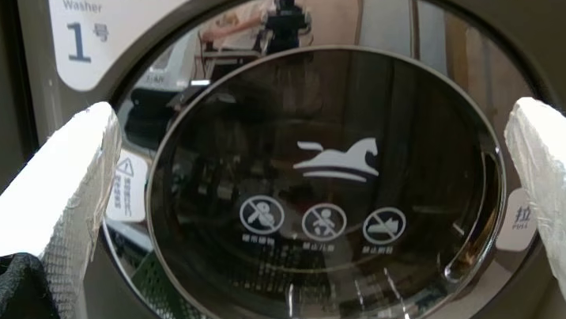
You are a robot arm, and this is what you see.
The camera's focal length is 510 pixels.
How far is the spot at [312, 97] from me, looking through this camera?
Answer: 53.9 cm
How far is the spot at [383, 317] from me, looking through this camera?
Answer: 69.8 cm
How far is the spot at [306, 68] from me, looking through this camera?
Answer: 51.8 cm
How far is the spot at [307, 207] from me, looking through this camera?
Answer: 61.1 cm
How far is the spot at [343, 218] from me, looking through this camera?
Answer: 62.0 cm
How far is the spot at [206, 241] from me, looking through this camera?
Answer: 63.1 cm
